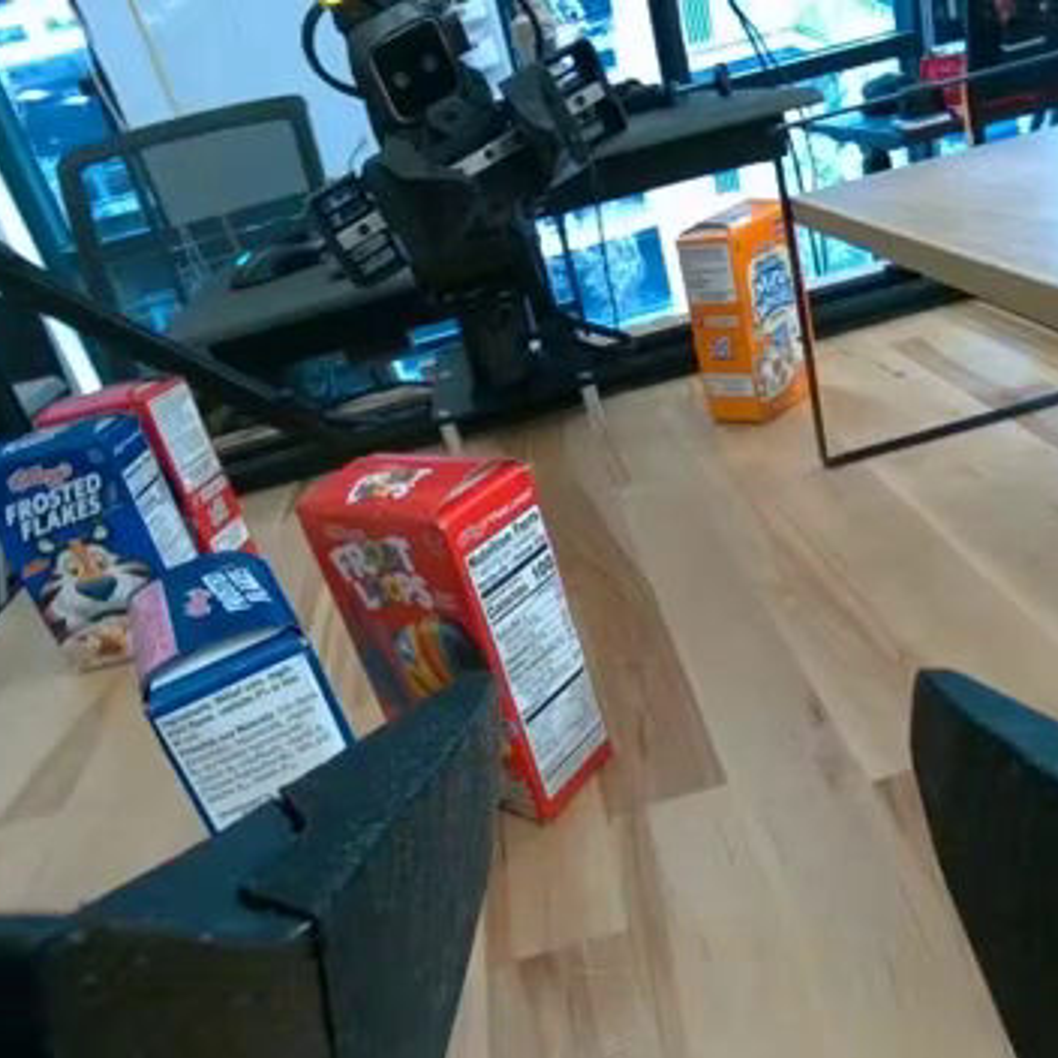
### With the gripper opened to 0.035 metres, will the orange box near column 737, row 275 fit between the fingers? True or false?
False

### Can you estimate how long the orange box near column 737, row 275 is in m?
0.13 metres

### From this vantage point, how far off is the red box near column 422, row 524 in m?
0.29 metres

